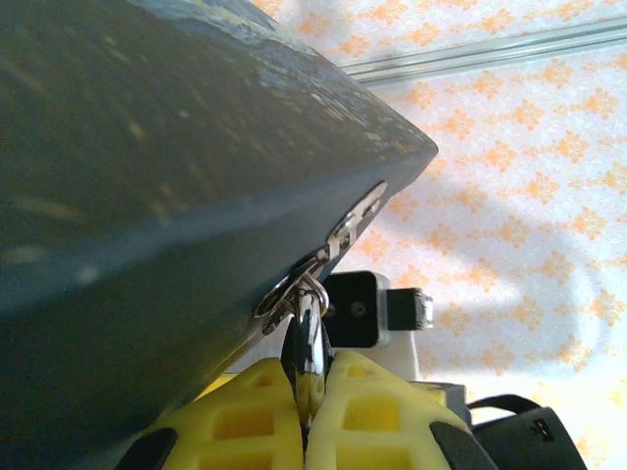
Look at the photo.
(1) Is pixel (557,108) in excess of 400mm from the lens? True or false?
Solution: True.
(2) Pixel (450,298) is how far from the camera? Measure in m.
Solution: 0.679m.
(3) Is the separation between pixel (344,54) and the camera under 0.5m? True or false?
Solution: False.
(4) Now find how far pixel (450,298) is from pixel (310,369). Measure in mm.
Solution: 659mm.
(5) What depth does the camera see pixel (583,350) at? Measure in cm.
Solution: 62.9cm.
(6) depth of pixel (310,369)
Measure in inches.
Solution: 3.0in.
